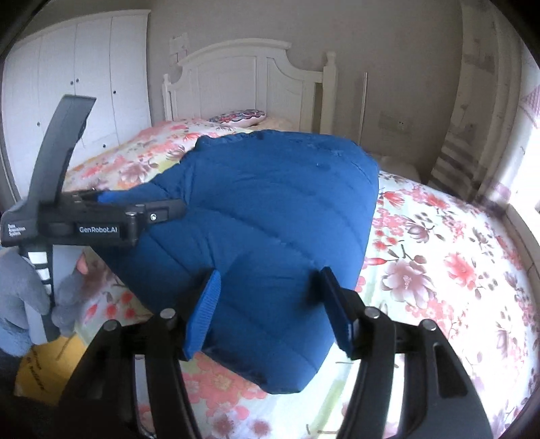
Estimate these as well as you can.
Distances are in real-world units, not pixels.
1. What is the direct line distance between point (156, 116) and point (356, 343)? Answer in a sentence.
A string stretched from point (156, 116) to point (356, 343) would measure 2471 millimetres.
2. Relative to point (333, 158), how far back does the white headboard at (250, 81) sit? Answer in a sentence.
The depth gap between point (333, 158) and the farther white headboard at (250, 81) is 901 millimetres.
